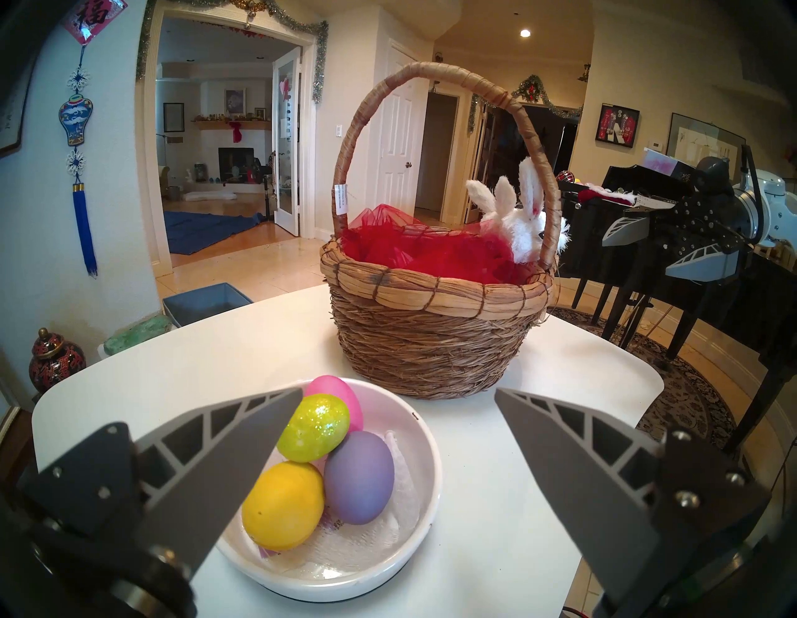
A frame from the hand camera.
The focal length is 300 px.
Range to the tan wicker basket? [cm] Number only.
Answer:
24.6
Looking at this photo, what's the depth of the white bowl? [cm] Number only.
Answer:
22.0
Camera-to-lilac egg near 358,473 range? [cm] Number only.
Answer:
15.7
